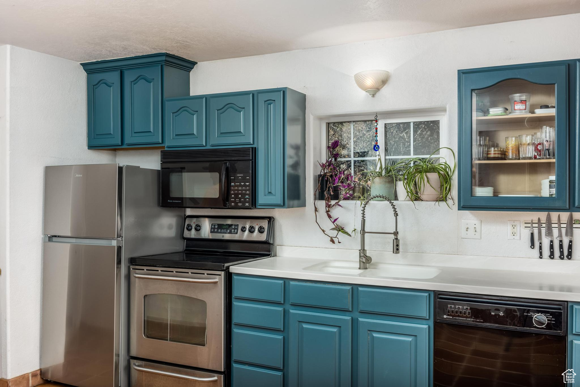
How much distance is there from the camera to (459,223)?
2.82 meters

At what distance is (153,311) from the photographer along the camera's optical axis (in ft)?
9.73

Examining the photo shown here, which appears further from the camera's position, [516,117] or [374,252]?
[374,252]

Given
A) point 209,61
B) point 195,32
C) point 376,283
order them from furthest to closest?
point 209,61 → point 195,32 → point 376,283

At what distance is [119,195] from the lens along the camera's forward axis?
298cm

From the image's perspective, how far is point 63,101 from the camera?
3.43 meters

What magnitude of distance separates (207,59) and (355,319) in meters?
2.13

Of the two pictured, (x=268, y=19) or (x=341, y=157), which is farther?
(x=341, y=157)

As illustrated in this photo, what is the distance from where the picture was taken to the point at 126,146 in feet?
11.3

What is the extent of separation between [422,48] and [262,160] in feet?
3.96

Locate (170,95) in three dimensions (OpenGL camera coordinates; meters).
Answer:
(-0.84, 0.69, -3.34)

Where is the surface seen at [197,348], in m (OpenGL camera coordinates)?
(-0.55, -0.92, -2.81)

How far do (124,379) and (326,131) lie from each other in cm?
211

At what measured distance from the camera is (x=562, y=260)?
2.59 m

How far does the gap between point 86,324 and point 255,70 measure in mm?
2061

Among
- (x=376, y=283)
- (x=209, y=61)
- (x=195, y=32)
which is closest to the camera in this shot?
(x=376, y=283)

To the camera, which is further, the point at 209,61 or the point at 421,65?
the point at 209,61

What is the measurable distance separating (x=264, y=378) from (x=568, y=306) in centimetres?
159

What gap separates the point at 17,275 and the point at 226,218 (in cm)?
143

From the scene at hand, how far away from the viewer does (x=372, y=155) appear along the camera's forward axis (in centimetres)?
317

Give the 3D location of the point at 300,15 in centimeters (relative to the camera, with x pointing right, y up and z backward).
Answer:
(6, 98, -259)

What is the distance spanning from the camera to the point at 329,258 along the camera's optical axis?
10.3ft

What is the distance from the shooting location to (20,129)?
3.15 m
